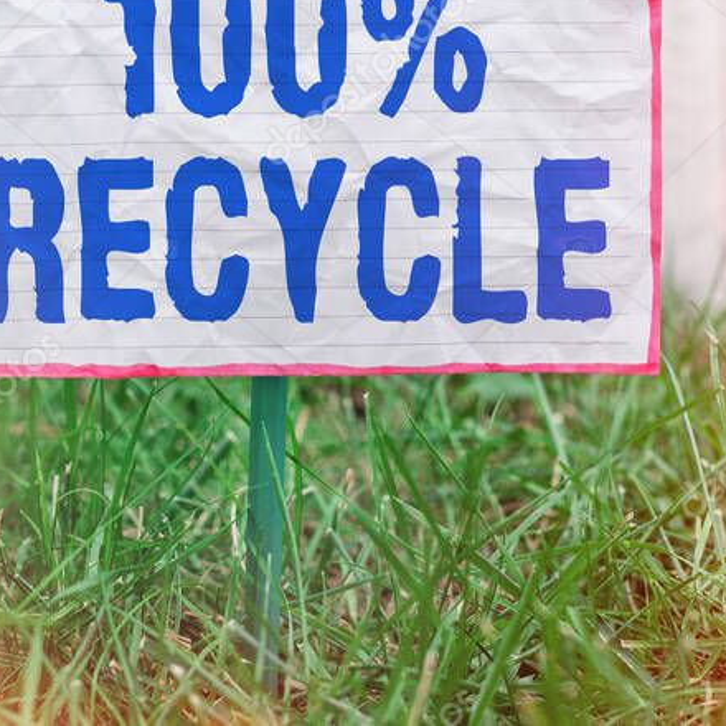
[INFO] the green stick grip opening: 0.8 cm
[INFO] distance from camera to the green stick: 33.1 cm
